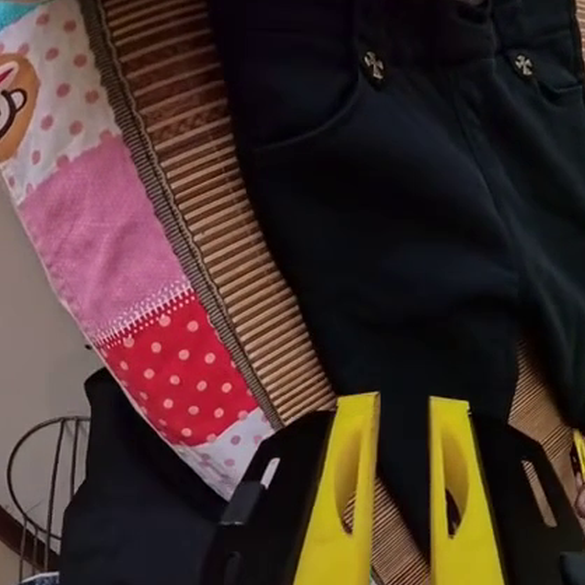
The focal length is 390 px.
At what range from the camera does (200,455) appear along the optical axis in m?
0.31

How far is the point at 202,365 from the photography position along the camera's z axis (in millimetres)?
289

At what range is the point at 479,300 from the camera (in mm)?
311

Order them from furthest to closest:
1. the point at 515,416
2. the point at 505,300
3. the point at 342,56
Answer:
the point at 515,416 > the point at 505,300 > the point at 342,56

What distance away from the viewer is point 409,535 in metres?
0.42

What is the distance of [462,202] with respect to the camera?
28.1cm

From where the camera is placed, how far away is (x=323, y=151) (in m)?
0.24

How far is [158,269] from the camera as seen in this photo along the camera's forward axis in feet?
0.88

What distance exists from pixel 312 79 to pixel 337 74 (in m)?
0.02

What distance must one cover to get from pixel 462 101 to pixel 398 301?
17.3 cm

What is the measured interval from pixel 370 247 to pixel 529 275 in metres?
0.17

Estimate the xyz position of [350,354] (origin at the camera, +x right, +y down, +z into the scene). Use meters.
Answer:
(0.045, 0.048, 0.306)

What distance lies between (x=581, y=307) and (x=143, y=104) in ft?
1.53

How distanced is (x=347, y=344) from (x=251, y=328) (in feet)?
0.24

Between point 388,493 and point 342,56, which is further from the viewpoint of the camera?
point 388,493

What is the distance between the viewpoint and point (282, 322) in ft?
1.00

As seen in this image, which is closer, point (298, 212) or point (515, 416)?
point (298, 212)

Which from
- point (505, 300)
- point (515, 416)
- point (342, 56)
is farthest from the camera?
point (515, 416)

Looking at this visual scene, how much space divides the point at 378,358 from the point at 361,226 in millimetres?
109

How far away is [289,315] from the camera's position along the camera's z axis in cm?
30.6

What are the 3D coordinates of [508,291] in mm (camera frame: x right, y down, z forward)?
(185, -8, 313)

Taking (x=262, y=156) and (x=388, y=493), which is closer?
(x=262, y=156)

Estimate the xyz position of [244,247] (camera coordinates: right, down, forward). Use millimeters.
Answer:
(-34, -32, 284)
